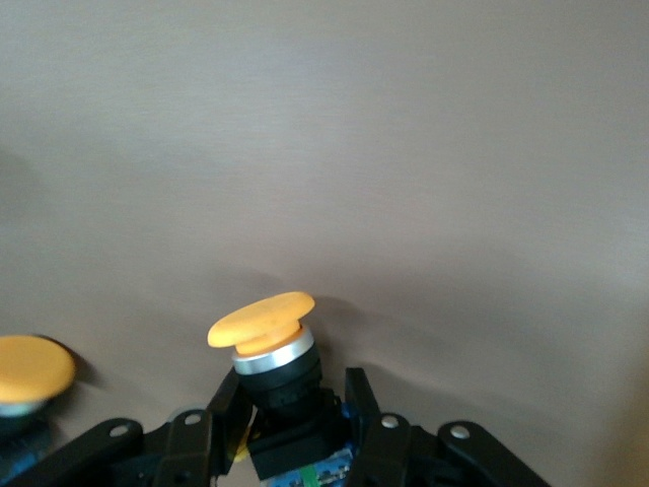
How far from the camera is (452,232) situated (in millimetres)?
160

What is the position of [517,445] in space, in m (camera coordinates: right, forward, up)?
(0.081, 0.165, -0.085)

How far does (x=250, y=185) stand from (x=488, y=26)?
0.114 meters

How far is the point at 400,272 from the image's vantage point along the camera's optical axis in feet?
0.539

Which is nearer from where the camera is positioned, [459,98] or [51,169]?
[459,98]

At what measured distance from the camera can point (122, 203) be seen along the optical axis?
6.92 inches

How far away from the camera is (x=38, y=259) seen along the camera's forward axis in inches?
7.20

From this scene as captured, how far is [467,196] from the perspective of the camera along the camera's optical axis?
6.23 inches

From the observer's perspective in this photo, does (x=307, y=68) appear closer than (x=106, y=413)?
Yes

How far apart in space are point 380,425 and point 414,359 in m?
0.058

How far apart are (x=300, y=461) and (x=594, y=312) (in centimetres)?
12.8

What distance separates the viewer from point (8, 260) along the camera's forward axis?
0.185 meters

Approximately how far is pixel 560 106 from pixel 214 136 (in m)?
0.140

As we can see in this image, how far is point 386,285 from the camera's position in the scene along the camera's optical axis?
0.166 meters

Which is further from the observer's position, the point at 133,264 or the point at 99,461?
the point at 133,264

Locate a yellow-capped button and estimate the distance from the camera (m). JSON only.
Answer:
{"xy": [268, 347], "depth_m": 0.125}

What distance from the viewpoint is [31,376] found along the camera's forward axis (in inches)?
6.33

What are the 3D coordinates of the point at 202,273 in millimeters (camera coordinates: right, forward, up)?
(-55, 174, -13)
